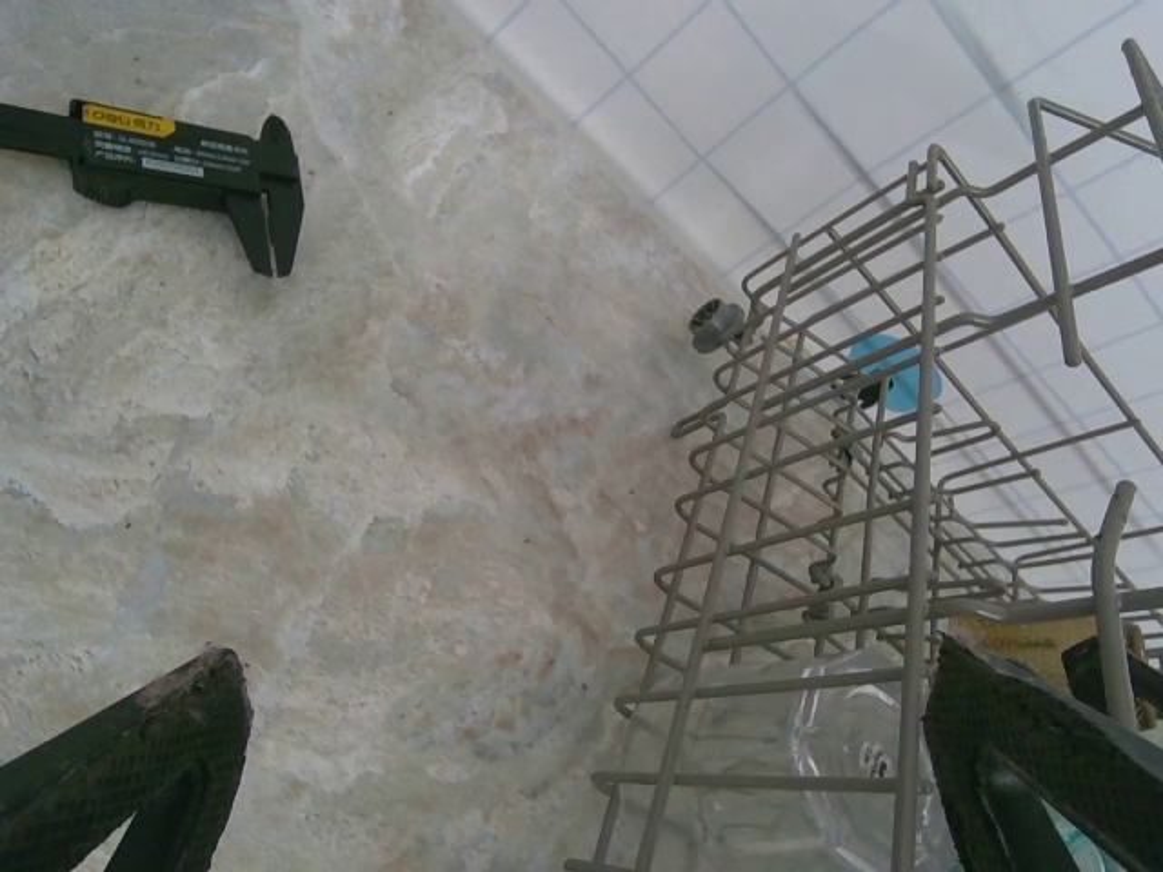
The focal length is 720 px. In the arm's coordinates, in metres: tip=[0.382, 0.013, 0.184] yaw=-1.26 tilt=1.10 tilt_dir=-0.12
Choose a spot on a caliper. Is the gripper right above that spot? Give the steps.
Caliper: pixel (164, 155)
Going straight down, the gripper lands at: (225, 746)
Offset right in the picture ≈ -0.066 m
Offset up in the picture ≈ 0.193 m
Picture right, in the arm's axes = (cos(yaw), sin(yaw)) = (cos(-1.26), sin(-1.26)) = (0.306, -0.952)
Picture up, in the arm's axes = (-sin(yaw), cos(yaw)) = (0.952, 0.306)
Move = offset right * picture right + offset up * picture up = -0.066 * (0.306, -0.952) + 0.193 * (0.952, 0.306) = (0.164, 0.122) m
New position = tip + move = (0.382, 0.013) + (0.164, 0.122) = (0.546, 0.135) m
Distance to move = sqrt(0.164^2 + 0.122^2) = 0.204 m
Lined up (within 0.02 m)? 0.204 >= 0.02, so no
